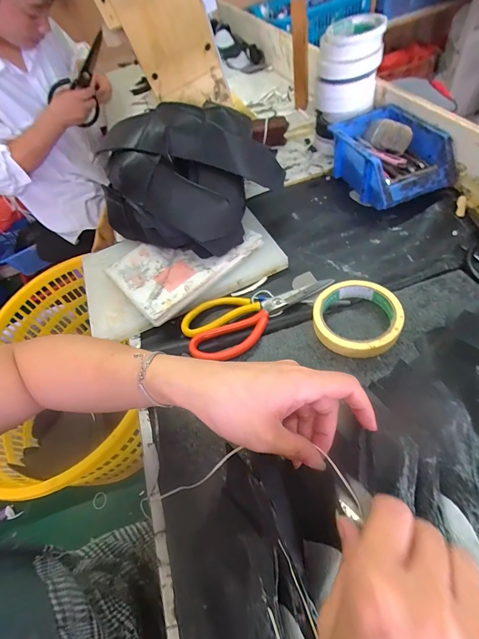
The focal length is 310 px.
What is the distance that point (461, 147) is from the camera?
45.9cm

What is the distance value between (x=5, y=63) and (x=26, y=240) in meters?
1.261

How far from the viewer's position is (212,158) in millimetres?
459

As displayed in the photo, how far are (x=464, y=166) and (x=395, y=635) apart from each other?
0.559 m

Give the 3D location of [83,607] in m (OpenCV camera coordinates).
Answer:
(-0.113, 0.209, 0.226)

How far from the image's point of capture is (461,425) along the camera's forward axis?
0.237m

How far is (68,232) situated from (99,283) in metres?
0.716

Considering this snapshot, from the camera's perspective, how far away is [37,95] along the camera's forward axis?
2.758 feet

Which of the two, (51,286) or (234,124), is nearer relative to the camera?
(234,124)

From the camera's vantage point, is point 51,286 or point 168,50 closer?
point 168,50

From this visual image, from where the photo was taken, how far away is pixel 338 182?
1.881 ft

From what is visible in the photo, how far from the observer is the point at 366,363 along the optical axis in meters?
0.334

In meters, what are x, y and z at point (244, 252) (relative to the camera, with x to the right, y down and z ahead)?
(0.008, -0.099, 0.461)

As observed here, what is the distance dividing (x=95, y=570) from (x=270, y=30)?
1.433 m

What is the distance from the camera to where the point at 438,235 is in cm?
44.3

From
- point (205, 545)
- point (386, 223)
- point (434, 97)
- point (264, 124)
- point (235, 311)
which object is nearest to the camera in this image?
point (205, 545)

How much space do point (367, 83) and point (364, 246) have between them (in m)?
0.330

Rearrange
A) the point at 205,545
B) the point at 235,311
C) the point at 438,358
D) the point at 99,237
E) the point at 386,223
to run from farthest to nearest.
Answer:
the point at 99,237 > the point at 386,223 > the point at 235,311 > the point at 438,358 > the point at 205,545

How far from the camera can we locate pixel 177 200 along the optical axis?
17.51 inches

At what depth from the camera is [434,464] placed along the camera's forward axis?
0.769 ft

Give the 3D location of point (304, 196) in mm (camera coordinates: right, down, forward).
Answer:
(118, -224, 564)

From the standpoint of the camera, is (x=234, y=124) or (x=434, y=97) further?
(x=434, y=97)

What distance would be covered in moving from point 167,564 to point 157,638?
99mm
